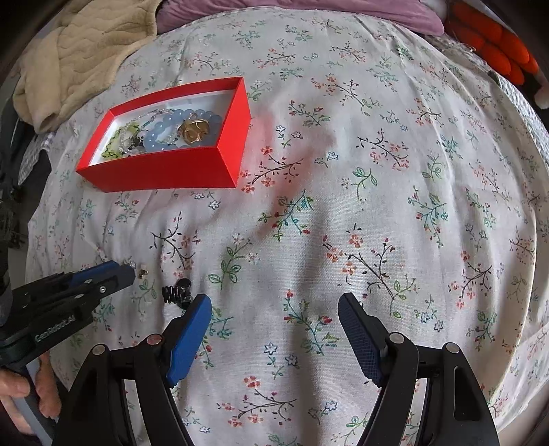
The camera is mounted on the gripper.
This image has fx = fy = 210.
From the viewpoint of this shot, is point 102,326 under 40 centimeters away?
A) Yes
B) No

A

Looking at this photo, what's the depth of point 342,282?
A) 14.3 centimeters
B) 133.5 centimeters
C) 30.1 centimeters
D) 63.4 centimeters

A

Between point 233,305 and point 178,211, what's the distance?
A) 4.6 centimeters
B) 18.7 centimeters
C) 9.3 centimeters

C

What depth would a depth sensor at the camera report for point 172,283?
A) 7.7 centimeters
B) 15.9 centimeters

B

